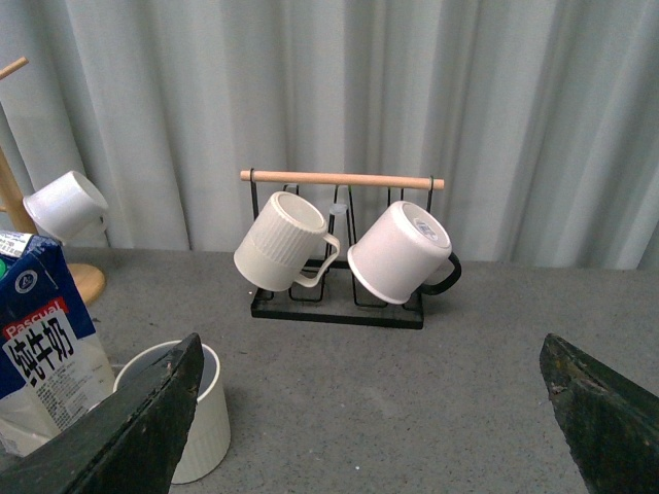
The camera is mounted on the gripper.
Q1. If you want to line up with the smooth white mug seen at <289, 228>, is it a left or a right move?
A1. Left, as far as I can tell.

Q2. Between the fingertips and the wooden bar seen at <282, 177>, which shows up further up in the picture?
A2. The wooden bar seen at <282, 177> is further up in the picture.

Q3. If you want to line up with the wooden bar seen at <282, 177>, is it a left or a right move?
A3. Left, as far as I can tell.

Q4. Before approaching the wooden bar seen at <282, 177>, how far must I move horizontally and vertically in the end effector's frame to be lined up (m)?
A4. In the gripper's frame, pointing the fingers straight at the wooden bar seen at <282, 177> calls for a shift of 0.069 m to the left and 0.107 m down.

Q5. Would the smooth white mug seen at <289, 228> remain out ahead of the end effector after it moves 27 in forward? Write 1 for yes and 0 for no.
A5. 0

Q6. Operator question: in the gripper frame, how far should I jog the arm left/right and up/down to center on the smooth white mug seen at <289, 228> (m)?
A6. Shift 0.053 m to the left and 0.133 m down.

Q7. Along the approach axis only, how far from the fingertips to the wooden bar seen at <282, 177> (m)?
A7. Roughly 0.416 m ahead of the tips.

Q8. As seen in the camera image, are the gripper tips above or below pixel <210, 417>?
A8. The gripper tips appear above pixel <210, 417> in the camera image.

